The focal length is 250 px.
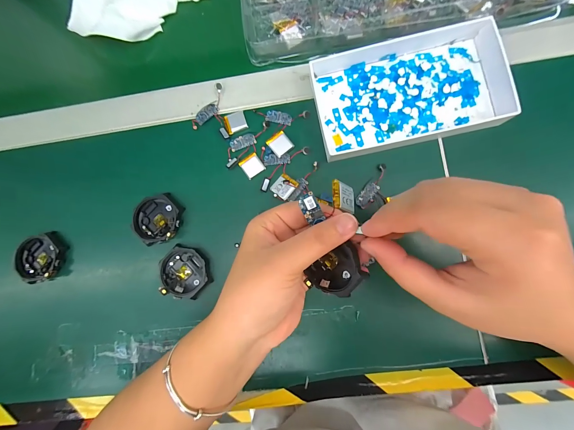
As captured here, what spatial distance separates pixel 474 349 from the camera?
231mm

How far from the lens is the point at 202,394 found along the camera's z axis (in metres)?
0.171

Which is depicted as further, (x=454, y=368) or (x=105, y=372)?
(x=105, y=372)

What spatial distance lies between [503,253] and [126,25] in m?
0.405

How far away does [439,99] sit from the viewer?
0.833 feet

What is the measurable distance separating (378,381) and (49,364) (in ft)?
1.103

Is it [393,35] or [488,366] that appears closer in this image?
[488,366]

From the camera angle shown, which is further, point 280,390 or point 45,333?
point 45,333

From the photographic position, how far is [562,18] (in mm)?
250

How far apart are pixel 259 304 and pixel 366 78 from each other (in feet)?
0.812

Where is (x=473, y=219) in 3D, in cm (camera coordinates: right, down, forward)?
(7.9, 0.2, 10.6)

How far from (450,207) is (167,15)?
0.376 meters

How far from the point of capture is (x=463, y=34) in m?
0.254

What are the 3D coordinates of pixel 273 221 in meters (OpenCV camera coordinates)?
(-0.010, 0.004, 0.186)

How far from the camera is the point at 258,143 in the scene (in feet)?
0.892

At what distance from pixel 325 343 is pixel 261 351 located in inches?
3.66

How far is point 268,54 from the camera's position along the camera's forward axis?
0.278 metres

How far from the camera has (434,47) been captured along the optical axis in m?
0.259

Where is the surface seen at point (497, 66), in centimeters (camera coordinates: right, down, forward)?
(19.8, -13.9, 23.6)

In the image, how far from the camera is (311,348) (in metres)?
0.244

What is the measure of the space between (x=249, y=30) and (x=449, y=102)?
0.221 m
